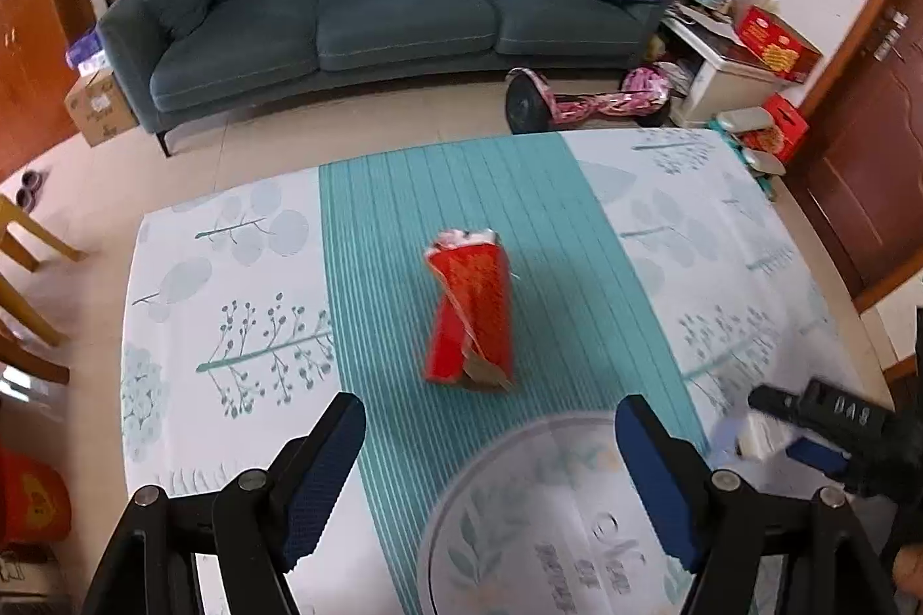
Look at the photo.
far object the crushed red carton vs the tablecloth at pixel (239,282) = The tablecloth.
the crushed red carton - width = 45 mm.
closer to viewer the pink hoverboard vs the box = The box.
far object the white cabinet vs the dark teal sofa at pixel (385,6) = The white cabinet.
